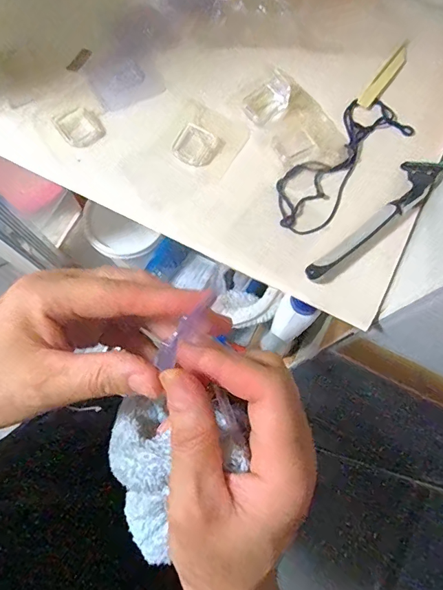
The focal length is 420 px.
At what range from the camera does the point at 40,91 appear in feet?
1.107

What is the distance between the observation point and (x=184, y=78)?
338 millimetres

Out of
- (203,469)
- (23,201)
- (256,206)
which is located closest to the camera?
(203,469)

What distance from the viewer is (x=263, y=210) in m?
0.313

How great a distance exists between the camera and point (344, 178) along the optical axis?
1.043 ft

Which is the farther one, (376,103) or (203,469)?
(376,103)

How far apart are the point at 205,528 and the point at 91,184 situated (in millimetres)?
248

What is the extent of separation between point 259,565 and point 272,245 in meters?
0.199

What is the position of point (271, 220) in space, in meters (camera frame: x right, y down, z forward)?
(0.037, -0.055, 0.310)

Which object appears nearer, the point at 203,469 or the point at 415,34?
the point at 203,469

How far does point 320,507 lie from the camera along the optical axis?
3.069 feet

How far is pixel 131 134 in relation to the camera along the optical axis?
0.329 metres

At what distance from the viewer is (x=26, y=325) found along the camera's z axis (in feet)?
0.675

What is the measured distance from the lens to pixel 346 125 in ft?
1.075

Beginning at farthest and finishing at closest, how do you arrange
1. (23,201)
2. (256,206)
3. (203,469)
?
(23,201) → (256,206) → (203,469)

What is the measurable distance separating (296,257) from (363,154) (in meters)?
0.101

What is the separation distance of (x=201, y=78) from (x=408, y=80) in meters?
0.168

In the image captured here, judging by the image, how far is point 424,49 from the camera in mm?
344

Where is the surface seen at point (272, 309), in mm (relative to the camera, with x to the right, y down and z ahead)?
(64, 19, 531)

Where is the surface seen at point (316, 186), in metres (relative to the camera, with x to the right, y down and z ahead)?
(0.072, -0.082, 0.316)

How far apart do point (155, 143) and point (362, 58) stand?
0.185 m

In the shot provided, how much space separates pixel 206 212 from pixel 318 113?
0.120 m
